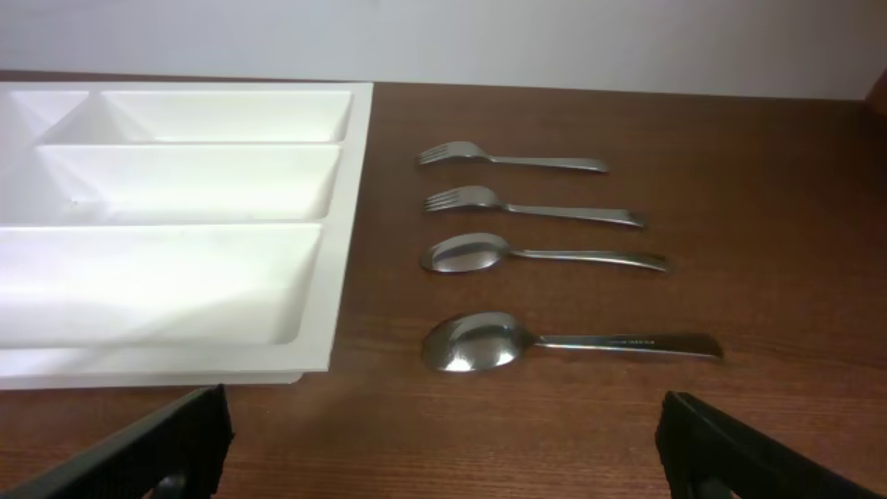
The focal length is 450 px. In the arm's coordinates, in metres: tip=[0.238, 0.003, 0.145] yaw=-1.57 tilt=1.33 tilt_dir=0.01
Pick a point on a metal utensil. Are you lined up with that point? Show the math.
Metal utensil: pixel (476, 341)
Going straight down, the gripper lands: below the image
Offset right in the image ≈ 0.016 m
Offset up in the image ≈ 0.128 m
Image right, in the arm's axes = (cos(yaw), sin(yaw)) = (cos(-1.57), sin(-1.57)) = (0.001, -1.000)
Image up, in the arm's axes = (-sin(yaw), cos(yaw)) = (1.000, 0.001)
Move = offset right · image right + offset up · image up = 0.016 · (0.001, -1.000) + 0.128 · (1.000, 0.001) = (0.128, -0.016) m
New position = tip + move = (0.238, 0.003) + (0.128, -0.016) = (0.366, -0.013) m
Length of the move = √(0.128² + (-0.016)²) = 0.129 m
Lined up (within 0.02 m)? 0.129 ≥ 0.02, so no
